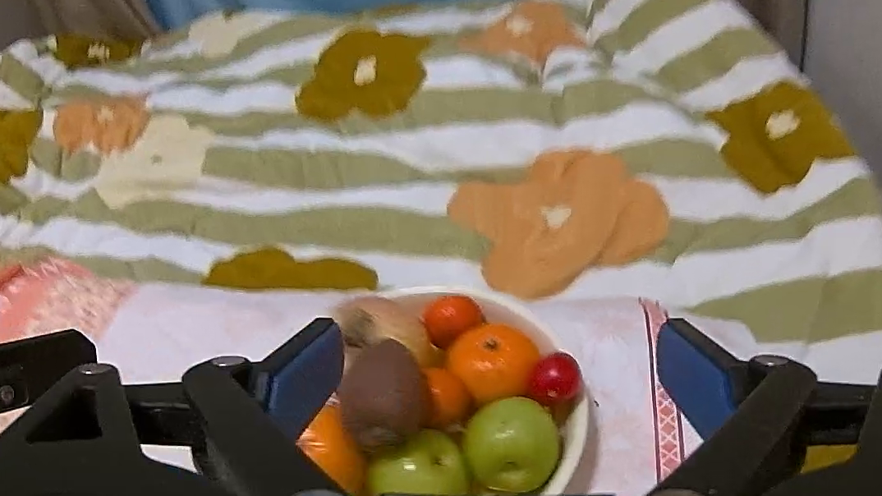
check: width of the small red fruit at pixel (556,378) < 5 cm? yes
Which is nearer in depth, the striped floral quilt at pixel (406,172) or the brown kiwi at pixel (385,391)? the brown kiwi
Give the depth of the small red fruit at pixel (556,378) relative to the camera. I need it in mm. 328 mm
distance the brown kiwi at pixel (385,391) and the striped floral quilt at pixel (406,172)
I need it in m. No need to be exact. 0.60 m
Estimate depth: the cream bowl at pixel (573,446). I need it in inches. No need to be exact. 12 in
